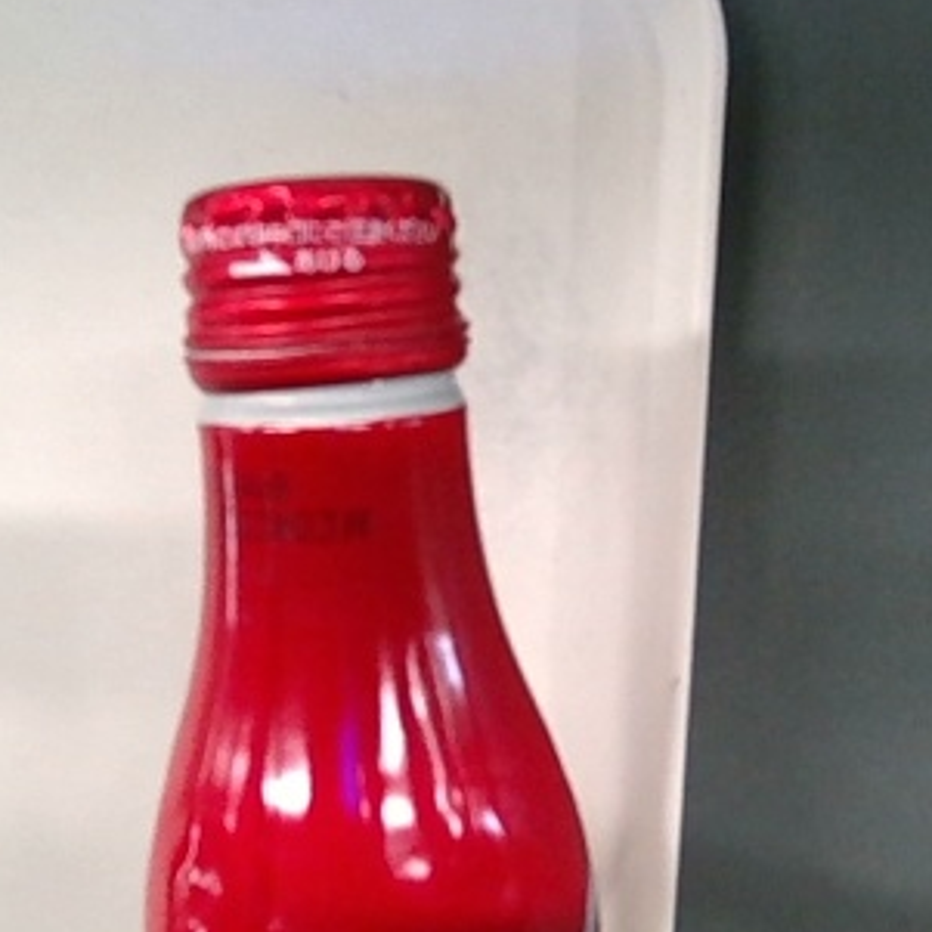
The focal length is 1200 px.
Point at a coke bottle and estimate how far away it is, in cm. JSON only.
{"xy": [370, 896], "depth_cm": 11.1}
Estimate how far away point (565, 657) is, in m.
0.214
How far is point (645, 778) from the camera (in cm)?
21.3
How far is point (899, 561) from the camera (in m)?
0.206
